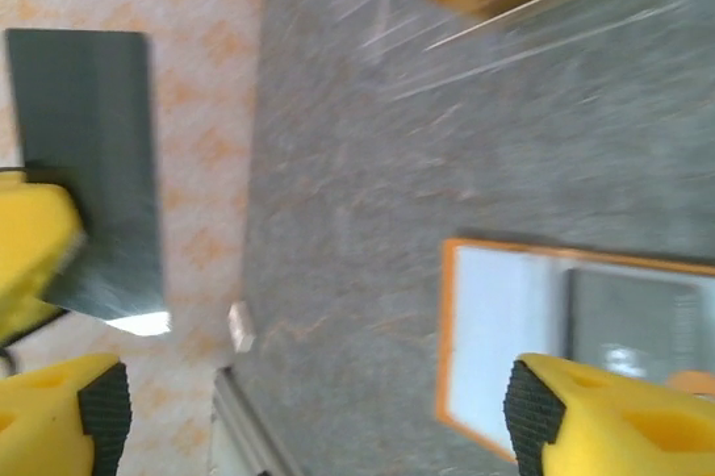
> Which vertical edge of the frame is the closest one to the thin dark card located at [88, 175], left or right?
Left
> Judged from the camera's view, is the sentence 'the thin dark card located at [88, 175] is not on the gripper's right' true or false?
True
